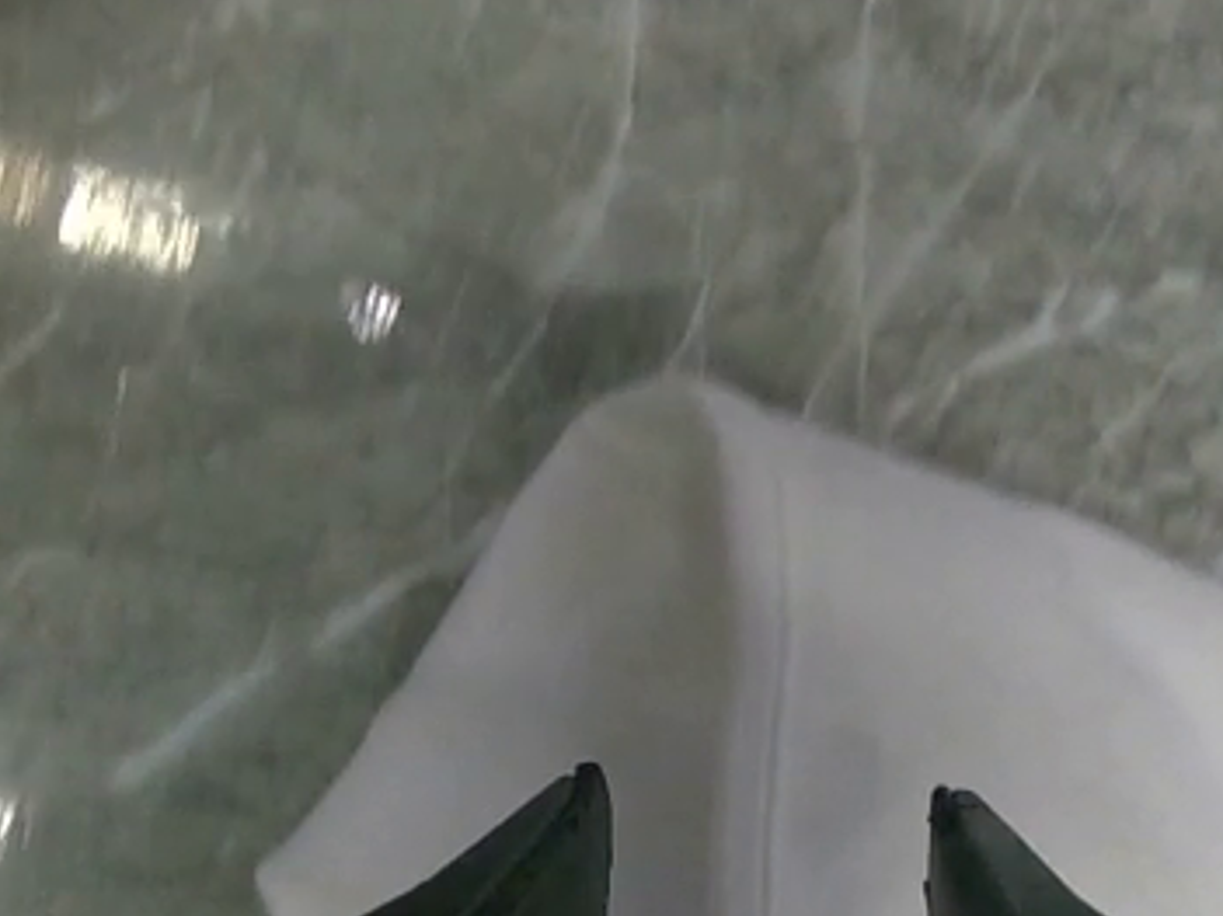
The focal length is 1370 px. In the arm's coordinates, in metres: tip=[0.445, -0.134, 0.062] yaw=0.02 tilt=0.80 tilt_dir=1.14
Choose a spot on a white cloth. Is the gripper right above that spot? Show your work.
White cloth: at (792, 628)
Spot straight below the gripper: (658, 734)
Gap right in the picture ≈ 0.020 m
Gap up in the picture ≈ 0.013 m
Picture right, in the arm's axes = (cos(yaw), sin(yaw)) = (cos(0.02), sin(0.02)) = (1.000, 0.020)
Picture up, in the arm's axes = (-sin(yaw), cos(yaw)) = (-0.020, 1.000)
Move = gap right × picture right + gap up × picture up = 0.020 × (1.000, 0.020) + 0.013 × (-0.020, 1.000) = (0.020, 0.013) m
Target = tip + move = (0.445, -0.134) + (0.020, 0.013) = (0.465, -0.121) m
Length of the move = √(0.020² + 0.013²) = 0.024 m
Lined up (within 0.02 m)? 0.024 ≥ 0.02, so no
